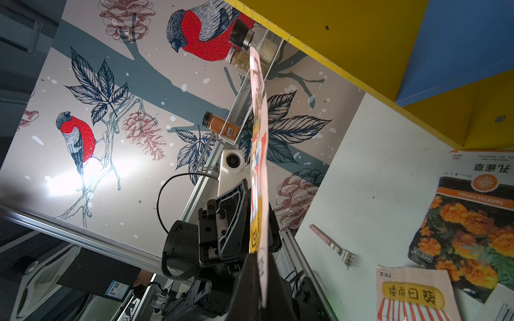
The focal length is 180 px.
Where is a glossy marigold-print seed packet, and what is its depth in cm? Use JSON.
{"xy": [463, 242], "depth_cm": 23.2}
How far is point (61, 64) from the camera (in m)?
0.554
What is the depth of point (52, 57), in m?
0.549
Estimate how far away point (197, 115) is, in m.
0.617
